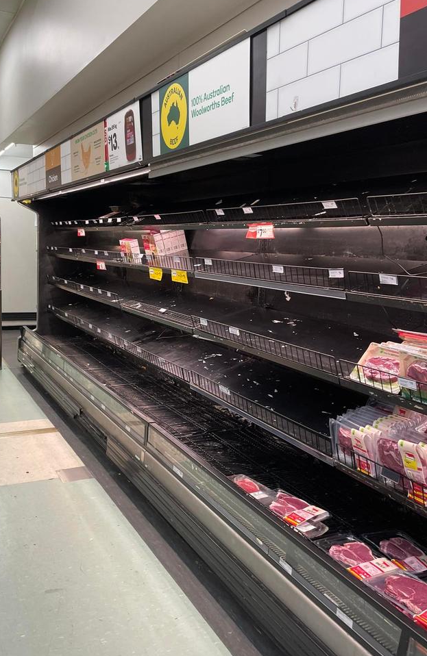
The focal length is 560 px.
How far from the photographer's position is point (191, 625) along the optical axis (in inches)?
88.5

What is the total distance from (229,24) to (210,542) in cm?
313

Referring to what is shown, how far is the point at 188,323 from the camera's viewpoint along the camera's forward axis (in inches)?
134

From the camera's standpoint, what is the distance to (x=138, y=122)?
11.1 ft

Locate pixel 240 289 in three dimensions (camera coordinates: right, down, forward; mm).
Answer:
(183, -261, 3844)

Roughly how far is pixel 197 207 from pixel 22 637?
115 inches

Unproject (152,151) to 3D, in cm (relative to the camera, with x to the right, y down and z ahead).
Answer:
(-36, -103, 327)

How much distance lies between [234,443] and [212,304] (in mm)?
1073

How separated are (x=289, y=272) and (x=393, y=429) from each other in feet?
3.67

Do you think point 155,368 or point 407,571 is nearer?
point 407,571

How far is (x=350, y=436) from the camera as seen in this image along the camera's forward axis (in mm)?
2148

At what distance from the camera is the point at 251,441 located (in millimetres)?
3308

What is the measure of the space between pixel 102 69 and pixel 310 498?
4.04 meters

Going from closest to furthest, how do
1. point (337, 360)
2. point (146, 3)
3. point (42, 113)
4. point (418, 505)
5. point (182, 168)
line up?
point (418, 505)
point (337, 360)
point (182, 168)
point (146, 3)
point (42, 113)

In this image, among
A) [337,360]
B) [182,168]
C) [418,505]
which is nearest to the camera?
[418,505]

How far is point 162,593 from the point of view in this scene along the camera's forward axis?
246cm

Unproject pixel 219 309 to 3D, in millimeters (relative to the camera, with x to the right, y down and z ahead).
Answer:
(41, -126, 3739)

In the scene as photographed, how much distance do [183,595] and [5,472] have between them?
6.00ft

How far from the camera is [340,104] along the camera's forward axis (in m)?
1.82

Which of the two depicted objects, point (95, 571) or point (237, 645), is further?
point (95, 571)

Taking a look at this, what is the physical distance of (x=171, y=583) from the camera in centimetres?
253

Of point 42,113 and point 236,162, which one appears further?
point 42,113

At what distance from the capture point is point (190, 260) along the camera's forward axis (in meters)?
3.62
